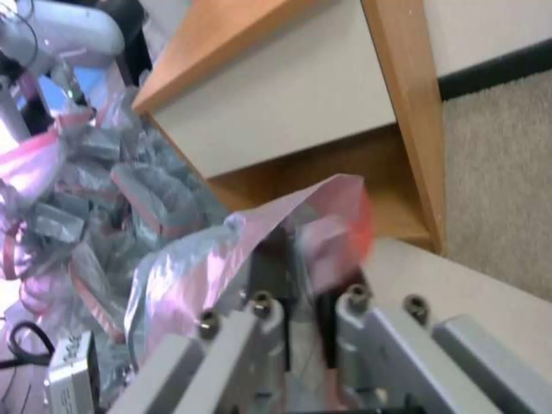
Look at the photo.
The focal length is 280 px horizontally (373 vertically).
Determine the distance from the spot at (x=237, y=104) to the spot at (x=393, y=205). Answer in centimeters.
About 34.1 cm apart.

Determine the distance from the spot at (x=281, y=20) to the spot at (x=215, y=110). Answer in centimeters.
About 17.2 cm apart.

Determine the distance from the spot at (x=106, y=275) to the spot at (x=318, y=126). Answer in centimeters.
About 62.1 cm apart.

Would you say the spot at (x=127, y=132) is behind the spot at (x=237, y=104), depth-wise, from the camera's view? Write 1 for yes and 0 for no.
1

Quick one: depth of the spot at (x=106, y=275), in centimeters?
I'd estimate 71.0 cm.

Depth-wise, which is further back, the spot at (x=281, y=20) or the spot at (x=318, y=126)?
The spot at (x=318, y=126) is farther.

Work out how far the spot at (x=393, y=205) is from the camera's viewpoint. Answer in centimeters.
The depth is 55.4 cm.

What's the distance to the spot at (x=215, y=110) from the camera position, in centimeters?
Looks like 42.3 cm.

